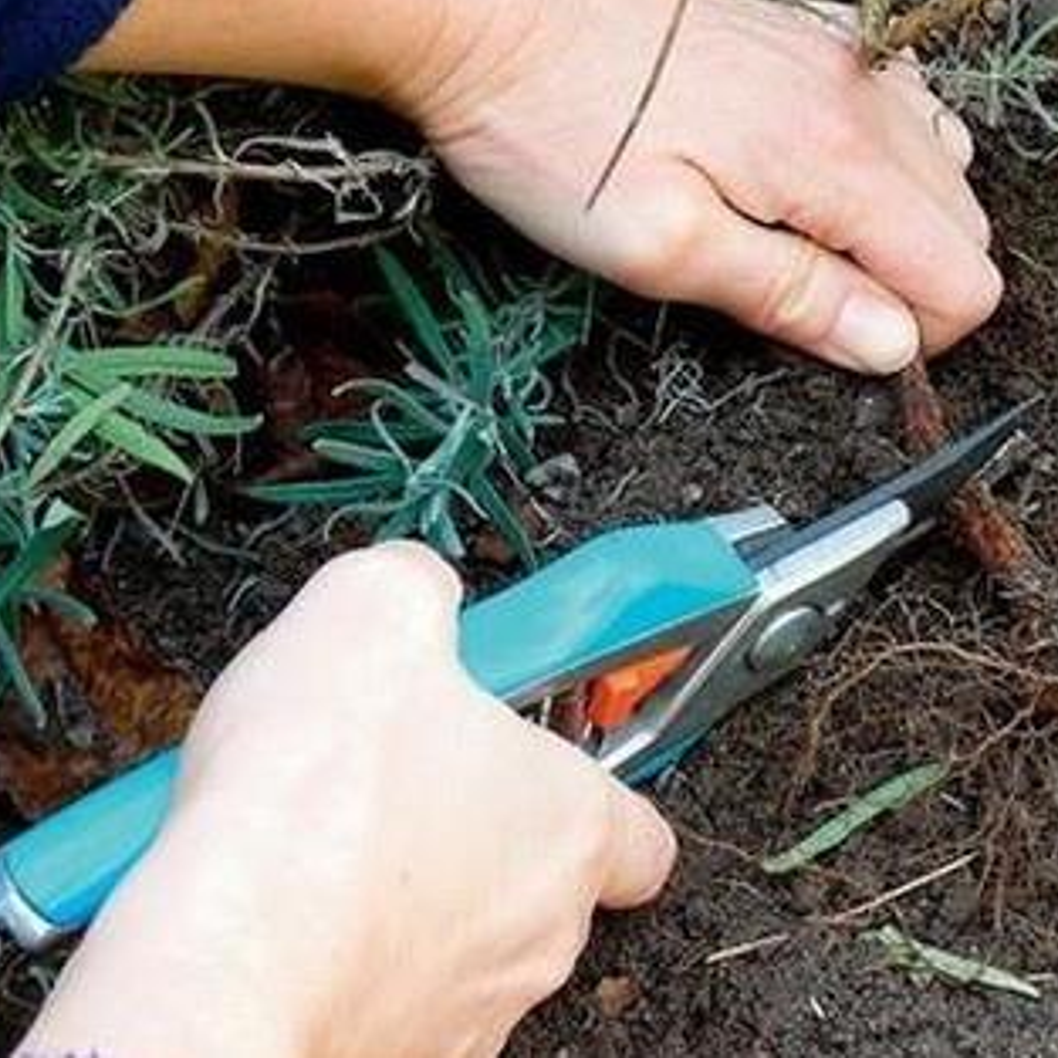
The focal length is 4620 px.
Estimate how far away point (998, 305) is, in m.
0.89
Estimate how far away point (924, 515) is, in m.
0.84
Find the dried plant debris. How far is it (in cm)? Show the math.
Position in the image: (951, 965)
Opposite edges: (873, 941), (1042, 995)
Span in the image = sqrt((1042 - 873)^2 + (995 - 941)^2) = 177 px
True span: about 3.2 cm
Distance from the camera = focal length * true span / span in the image = 4620 * 3.2 / 177 = 83.5 cm
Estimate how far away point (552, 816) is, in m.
0.77
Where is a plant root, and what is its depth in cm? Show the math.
Position in the image: (971, 498)
Opposite edges: (904, 373), (1029, 599)
Span in the image = sqrt((1029 - 904)^2 + (599 - 373)^2) = 258 px
True span: about 4.8 cm
Distance from the camera = focal length * true span / span in the image = 4620 * 4.8 / 258 = 86.0 cm
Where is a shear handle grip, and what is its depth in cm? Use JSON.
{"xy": [491, 650], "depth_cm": 77.8}
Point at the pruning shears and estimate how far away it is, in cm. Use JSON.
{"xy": [566, 660], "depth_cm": 78.1}
